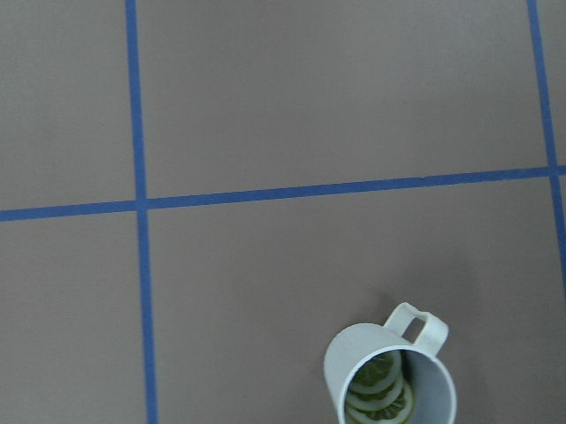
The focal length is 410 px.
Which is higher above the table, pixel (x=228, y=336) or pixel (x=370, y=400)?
pixel (x=370, y=400)
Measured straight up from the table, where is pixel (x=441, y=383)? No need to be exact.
around 8 cm
